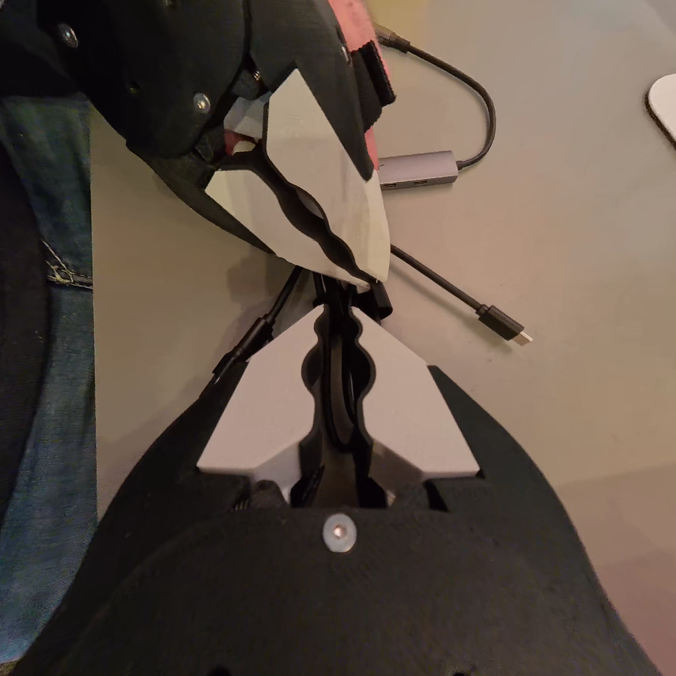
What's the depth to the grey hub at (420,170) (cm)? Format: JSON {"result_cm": 18.8}
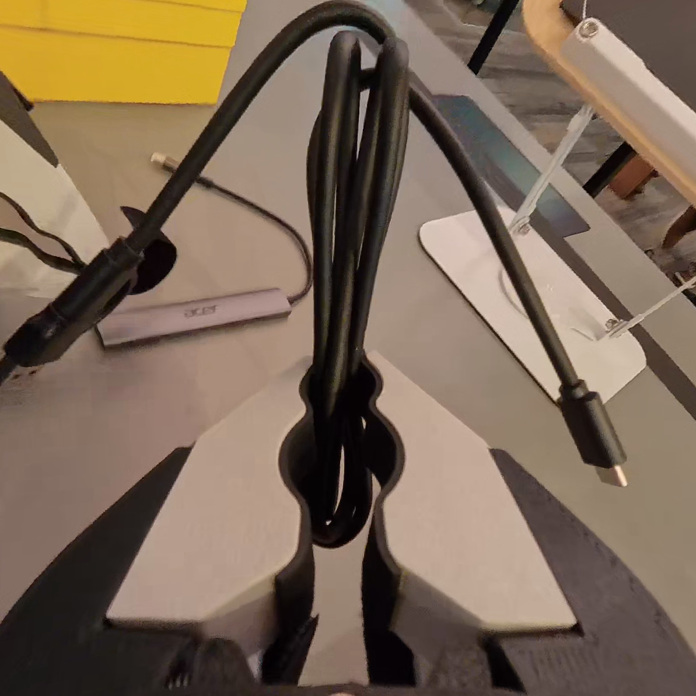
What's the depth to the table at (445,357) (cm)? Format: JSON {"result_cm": 37.0}
